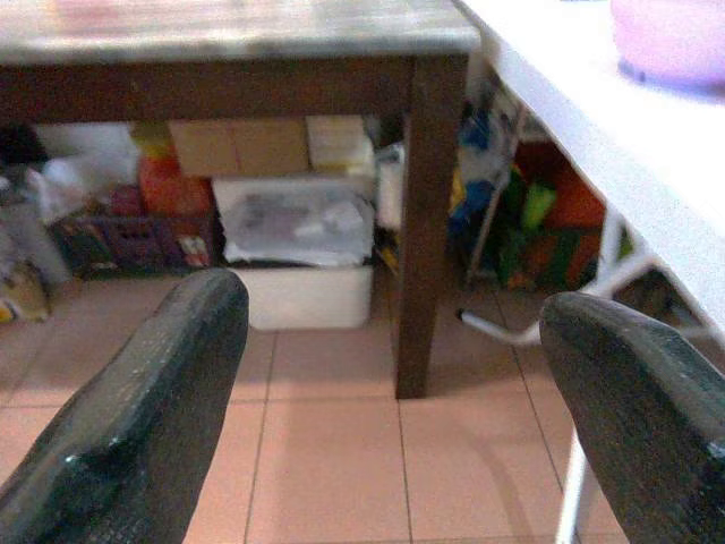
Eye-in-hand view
**Question:** From where this photo was taken, how far away is pixel 116,37?
**Answer:** About 48.8cm.

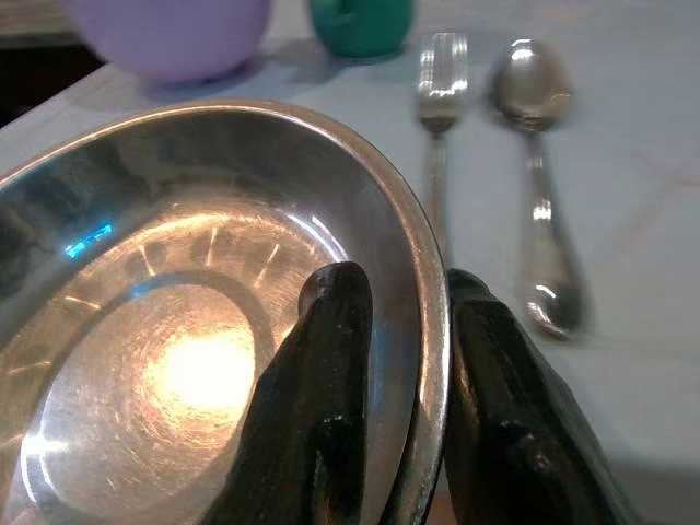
**Question:** From where this photo was taken, how far away is pixel 479,230?
**Answer:** About 16.6cm.

